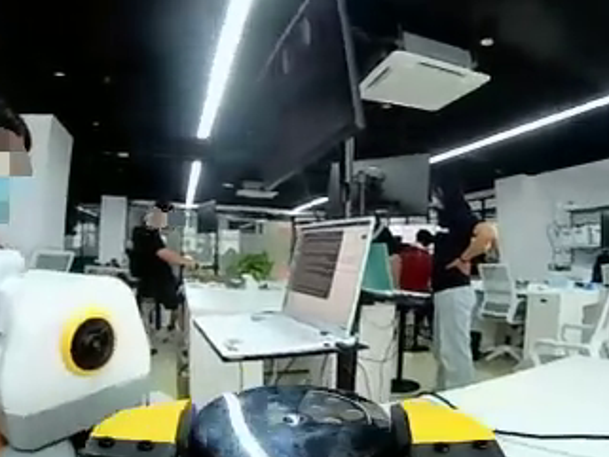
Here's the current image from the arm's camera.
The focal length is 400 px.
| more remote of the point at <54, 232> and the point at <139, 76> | The point at <54, 232>. |
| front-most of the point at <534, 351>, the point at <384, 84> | The point at <534, 351>. |
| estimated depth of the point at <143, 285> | 3.77m. |
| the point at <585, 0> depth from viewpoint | 2.10m. |
